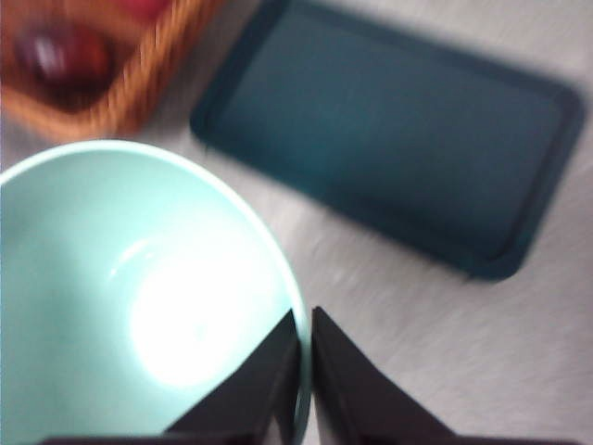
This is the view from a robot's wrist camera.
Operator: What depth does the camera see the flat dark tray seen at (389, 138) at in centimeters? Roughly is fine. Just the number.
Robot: 31
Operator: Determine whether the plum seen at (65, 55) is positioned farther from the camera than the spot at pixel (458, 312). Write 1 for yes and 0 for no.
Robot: 1
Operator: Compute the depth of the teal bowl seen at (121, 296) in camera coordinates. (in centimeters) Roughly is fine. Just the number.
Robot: 17
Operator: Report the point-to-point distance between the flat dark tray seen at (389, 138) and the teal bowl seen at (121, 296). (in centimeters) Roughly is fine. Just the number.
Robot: 22
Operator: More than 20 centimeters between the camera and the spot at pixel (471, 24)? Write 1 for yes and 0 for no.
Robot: 1
